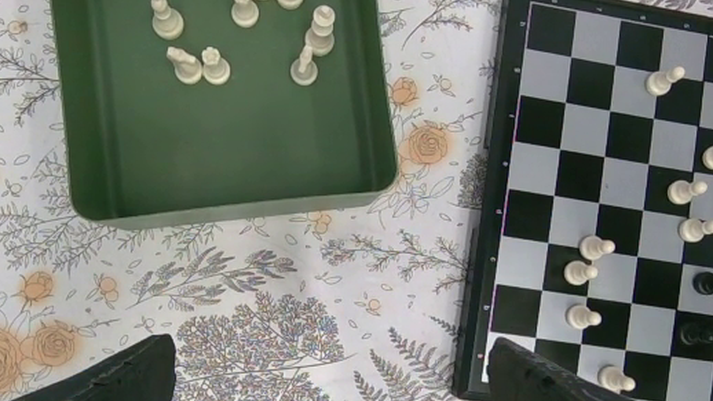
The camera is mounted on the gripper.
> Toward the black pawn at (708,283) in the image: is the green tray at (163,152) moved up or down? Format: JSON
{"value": "down"}
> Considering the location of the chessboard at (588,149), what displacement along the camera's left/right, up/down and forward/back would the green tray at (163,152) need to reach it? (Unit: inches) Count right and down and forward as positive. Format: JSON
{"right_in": 11.2, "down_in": -0.1, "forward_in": 0.2}
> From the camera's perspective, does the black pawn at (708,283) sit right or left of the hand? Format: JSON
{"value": "right"}
